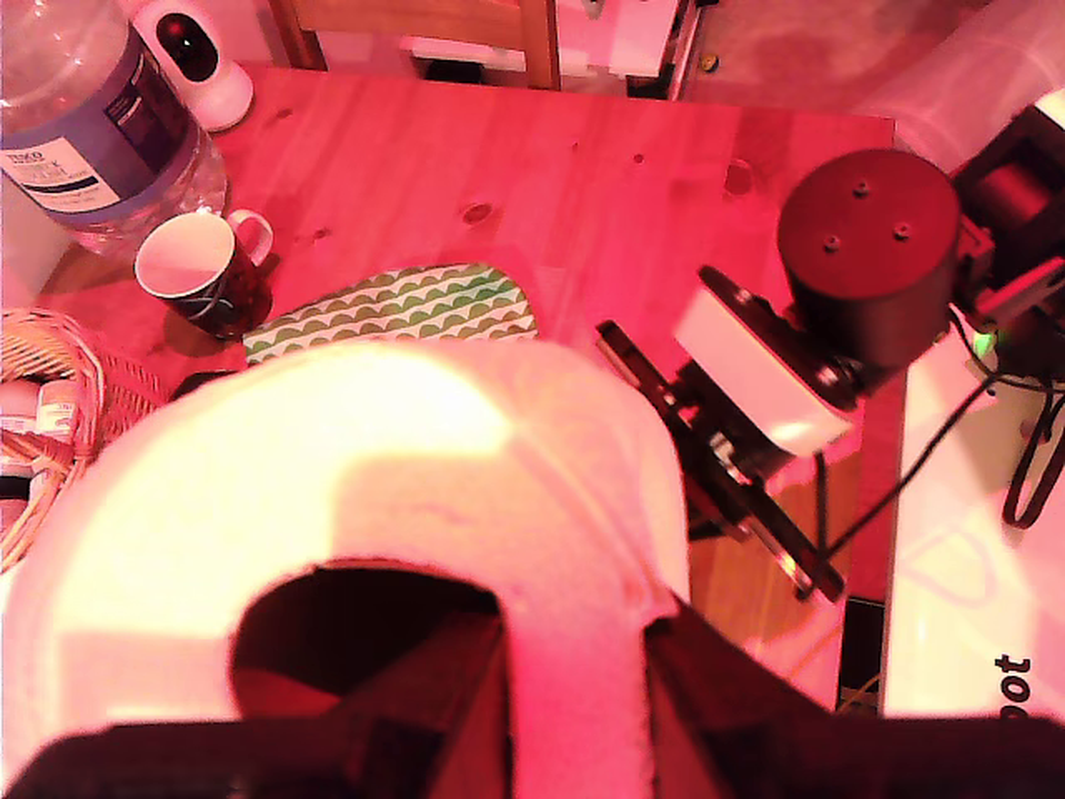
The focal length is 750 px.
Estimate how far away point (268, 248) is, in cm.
66.7
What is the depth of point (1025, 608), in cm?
47.6
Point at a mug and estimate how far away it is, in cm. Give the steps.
Pixel: (193, 265)
Edge pixels: (203, 210), (203, 330)
Span in pixels = 330 - 210 = 120 px
Real span ~ 9.8 cm
Distance = focal length * real span / span in pixels = 750 * 9.8 / 120 = 61.3 cm
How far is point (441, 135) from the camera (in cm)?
73.1
